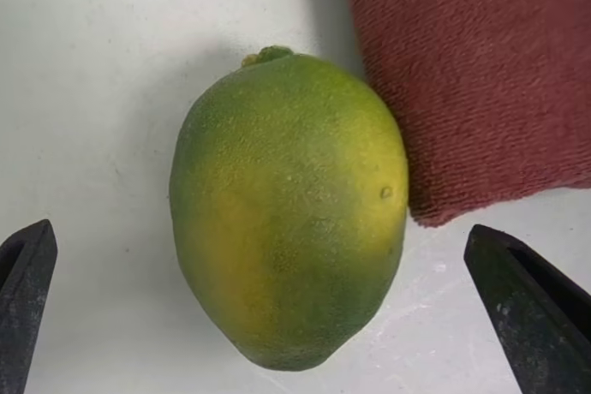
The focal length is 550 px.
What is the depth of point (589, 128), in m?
0.13
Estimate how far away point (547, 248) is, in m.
0.19
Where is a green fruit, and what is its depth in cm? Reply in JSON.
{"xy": [288, 190], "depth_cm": 12.5}
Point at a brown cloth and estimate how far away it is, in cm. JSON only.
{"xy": [523, 36], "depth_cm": 12.9}
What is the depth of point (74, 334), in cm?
19.4
